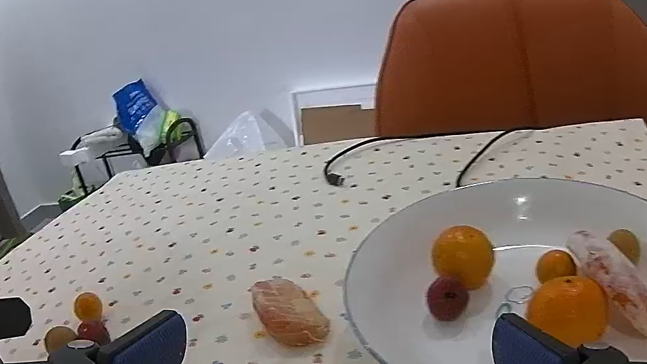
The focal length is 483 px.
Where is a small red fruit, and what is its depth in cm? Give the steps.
Position in the image: (447, 298)
Endpoints: (429, 286), (463, 314)
Size in pixels = sqrt((463 - 429)^2 + (314 - 286)^2) = 44 px
Real size: about 2.4 cm
Distance = focal length * real size / size in pixels = 483 * 2.4 / 44 = 26.3 cm
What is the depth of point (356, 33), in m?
1.677
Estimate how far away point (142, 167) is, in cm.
201.3
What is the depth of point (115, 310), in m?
0.337
